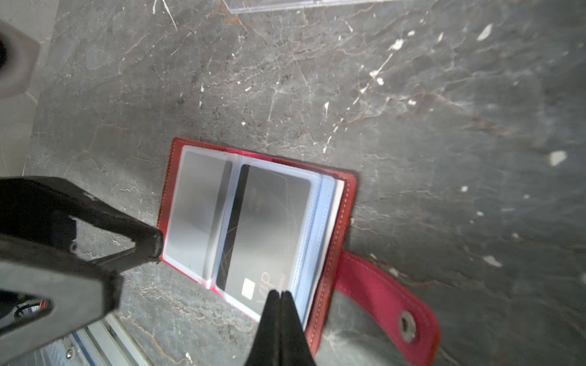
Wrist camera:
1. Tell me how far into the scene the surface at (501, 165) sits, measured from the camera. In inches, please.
3.7 in
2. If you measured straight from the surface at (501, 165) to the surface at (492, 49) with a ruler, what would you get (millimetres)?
52 mm
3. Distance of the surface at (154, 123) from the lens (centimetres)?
21.7 cm
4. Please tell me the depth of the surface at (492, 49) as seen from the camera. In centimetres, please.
9.7 cm
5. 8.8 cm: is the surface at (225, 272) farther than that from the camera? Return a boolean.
true
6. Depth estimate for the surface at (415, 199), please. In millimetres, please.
107 mm
